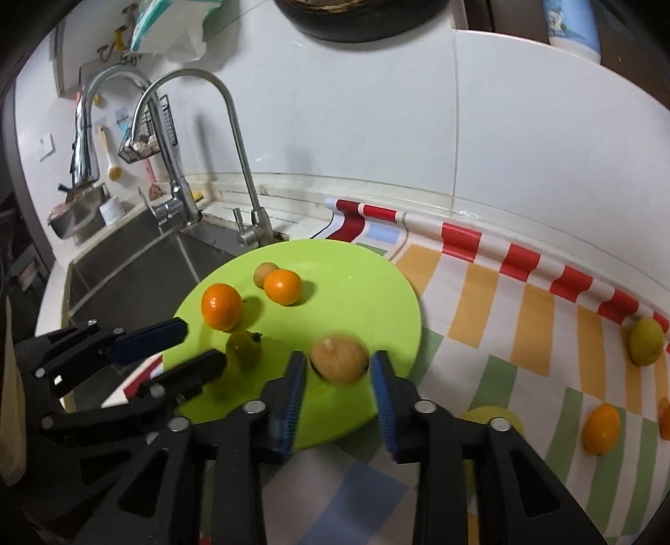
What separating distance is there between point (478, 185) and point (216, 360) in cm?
27.2

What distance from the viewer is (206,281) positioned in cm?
25.1

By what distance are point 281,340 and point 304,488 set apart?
4.62 inches

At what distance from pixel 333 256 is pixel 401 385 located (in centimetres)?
18.9

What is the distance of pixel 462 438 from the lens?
6.5 cm

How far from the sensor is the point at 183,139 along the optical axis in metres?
0.490

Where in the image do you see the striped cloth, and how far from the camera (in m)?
[515,310], 0.199 m

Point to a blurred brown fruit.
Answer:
(340, 359)

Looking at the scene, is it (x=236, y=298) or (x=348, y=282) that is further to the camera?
(x=348, y=282)

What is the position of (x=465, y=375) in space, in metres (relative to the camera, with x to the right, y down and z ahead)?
(0.092, 0.063, 0.164)

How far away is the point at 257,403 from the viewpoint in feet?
0.259

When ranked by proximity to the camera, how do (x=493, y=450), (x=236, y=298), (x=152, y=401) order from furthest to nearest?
(x=236, y=298) > (x=152, y=401) > (x=493, y=450)

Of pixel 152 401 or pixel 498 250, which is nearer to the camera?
pixel 152 401

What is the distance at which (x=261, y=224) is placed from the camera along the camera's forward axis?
1.058 feet

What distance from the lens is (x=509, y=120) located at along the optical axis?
6.24 inches

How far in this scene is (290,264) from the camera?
0.268 metres

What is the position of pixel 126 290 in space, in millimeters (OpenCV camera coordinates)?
(-371, 2, 339)

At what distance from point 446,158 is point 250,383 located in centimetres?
27.4

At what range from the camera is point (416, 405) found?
7.6 cm
